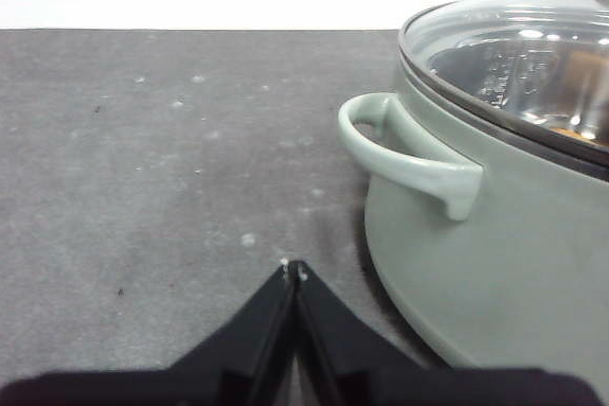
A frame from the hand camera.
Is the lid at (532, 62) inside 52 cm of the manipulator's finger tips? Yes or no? yes
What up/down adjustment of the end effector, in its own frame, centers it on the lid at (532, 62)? up: 3.2 cm
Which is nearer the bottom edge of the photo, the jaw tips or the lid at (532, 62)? the jaw tips
